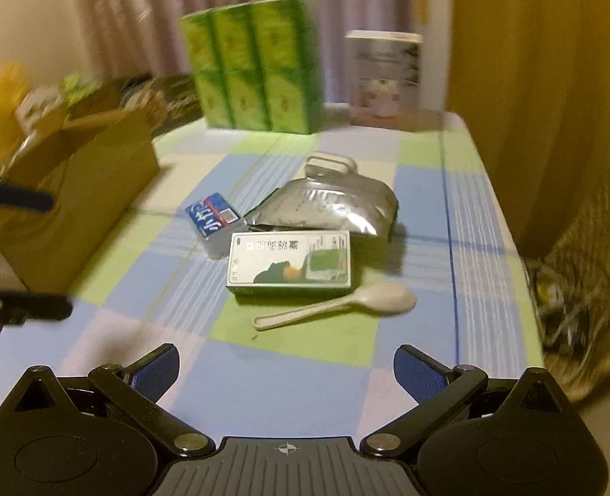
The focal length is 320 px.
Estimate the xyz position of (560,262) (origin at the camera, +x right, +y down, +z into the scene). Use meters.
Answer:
(0.646, 0.025, 0.646)

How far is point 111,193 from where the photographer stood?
1.265 ft

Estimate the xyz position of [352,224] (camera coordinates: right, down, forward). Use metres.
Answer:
(0.043, -0.021, 0.294)

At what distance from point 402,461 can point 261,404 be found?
0.621ft

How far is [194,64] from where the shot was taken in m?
0.52

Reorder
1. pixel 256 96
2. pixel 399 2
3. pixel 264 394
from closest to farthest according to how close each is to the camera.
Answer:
pixel 264 394 → pixel 256 96 → pixel 399 2

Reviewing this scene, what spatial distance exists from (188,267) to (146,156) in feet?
0.78

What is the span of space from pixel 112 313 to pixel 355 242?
0.26 m

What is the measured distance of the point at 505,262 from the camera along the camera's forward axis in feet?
1.00

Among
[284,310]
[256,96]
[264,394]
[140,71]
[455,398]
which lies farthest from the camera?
[140,71]

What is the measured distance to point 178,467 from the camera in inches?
1.78

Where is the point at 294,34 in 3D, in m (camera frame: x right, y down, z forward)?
(-0.011, -0.328, 0.430)

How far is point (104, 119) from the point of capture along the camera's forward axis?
436 mm

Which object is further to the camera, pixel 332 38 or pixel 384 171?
pixel 332 38

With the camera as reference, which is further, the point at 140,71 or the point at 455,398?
the point at 140,71

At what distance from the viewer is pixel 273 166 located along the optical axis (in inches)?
18.75

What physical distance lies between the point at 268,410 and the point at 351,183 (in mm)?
225

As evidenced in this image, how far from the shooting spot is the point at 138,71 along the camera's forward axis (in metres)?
1.43

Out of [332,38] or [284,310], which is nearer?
[284,310]

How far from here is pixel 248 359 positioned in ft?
0.81

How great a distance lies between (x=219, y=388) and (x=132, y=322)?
11.7 centimetres

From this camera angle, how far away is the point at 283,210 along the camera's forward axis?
1.112 ft

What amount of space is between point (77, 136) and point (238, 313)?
18.08 inches
